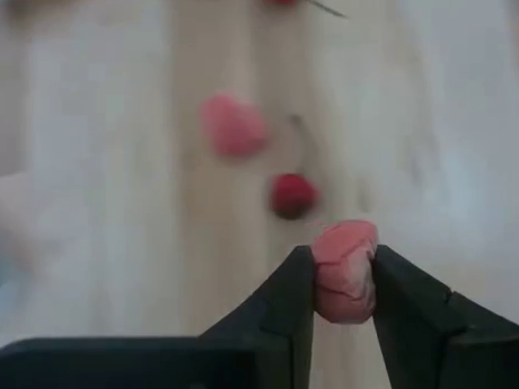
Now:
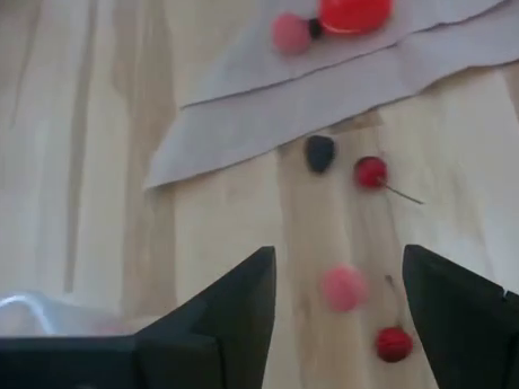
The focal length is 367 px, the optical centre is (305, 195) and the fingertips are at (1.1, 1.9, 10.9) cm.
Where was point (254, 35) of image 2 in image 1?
out of view
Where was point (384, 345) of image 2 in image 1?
[280, 196]
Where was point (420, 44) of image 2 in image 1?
out of view
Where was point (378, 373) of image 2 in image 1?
[272, 233]
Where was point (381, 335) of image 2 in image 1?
[277, 184]
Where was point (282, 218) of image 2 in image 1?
[162, 48]
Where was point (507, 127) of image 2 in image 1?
out of view
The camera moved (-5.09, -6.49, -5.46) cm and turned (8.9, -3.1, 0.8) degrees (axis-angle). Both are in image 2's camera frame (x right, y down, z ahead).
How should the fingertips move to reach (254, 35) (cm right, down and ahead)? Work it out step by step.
Same point in image 1: out of view, so can't triangulate
Depth by eye ≈ 31.6 cm
Right of the camera = (x - centre x) · depth / focal length = (254 - 305) · 31.6 / 367 = -4.4 cm
Down from the camera = (y - centre y) · depth / focal length = (35 - 195) · 31.6 / 367 = -13.8 cm
Offset = (right, down, depth) - fingertips = (-4.4, -13.8, 31.6) - (1.1, 1.9, 10.9) = (-5.5, -15.7, 20.7) cm
Would the fingertips close on that exact spot? no
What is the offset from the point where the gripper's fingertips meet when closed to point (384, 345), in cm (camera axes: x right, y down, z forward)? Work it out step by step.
Same point in image 1: (280, 196)
Lens distortion: small
Corrected for the turn = (280, 196) rotated by (-8.9, 3.1, -0.8) degrees = (300, 254)
Disparity in y = 254 - 345 = -91 px
Pixels from centre = 254 - 195 = 59 px
Depth = (focal length · move down - pixels from centre · move ahead) / disparity = (367 · (-6.49) - 59 · (-5.46)) / (-91) = (-2381.83 - (-322.14)) / (-91) = -2059.69 / (-91) = 22.6 cm
Right of the camera = (x - centre x) · depth / focal length = (384 - 305) · 22.6 / 367 = 4.9 cm
Down from the camera = (y - centre y) · depth / focal length = (345 - 195) · 22.6 / 367 = 9.2 cm
Offset = (right, down, depth) - fingertips = (4.9, 9.2, 22.6) - (1.1, 1.9, 10.9) = (3.8, 7.3, 11.7) cm
Would the fingertips close on that exact spot? no
